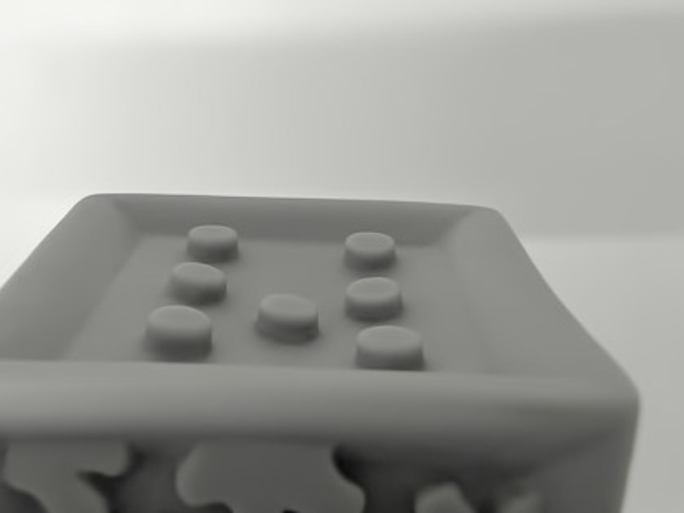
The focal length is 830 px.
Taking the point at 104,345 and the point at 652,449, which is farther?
the point at 652,449

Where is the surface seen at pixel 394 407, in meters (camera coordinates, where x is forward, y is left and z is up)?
(0.071, -0.004, -0.013)

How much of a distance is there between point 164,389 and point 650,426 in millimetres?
230

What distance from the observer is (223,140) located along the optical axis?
23.1 cm

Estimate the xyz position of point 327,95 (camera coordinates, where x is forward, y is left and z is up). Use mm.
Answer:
(229, 4, 45)

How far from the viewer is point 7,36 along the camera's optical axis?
0.717ft

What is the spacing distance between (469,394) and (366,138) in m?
0.168

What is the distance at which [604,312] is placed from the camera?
0.833ft

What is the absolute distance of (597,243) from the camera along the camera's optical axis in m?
0.247

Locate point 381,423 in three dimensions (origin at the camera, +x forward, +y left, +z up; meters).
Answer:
(0.070, -0.003, -0.014)

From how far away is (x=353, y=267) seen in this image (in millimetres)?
97

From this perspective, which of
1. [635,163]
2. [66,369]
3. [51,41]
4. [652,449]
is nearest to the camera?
[66,369]

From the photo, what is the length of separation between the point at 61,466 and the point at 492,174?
186 millimetres

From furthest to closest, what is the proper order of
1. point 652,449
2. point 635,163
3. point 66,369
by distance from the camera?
1. point 652,449
2. point 635,163
3. point 66,369

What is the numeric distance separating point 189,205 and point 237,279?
0.062ft

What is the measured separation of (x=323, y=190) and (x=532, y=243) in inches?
2.47

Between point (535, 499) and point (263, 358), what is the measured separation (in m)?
0.027

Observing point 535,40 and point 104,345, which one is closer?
point 104,345

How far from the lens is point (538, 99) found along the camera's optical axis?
0.765ft

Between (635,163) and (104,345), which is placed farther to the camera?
(635,163)

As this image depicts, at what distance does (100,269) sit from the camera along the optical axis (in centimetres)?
9.1

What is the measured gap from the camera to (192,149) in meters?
0.231

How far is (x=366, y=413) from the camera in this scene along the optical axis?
7.0 centimetres
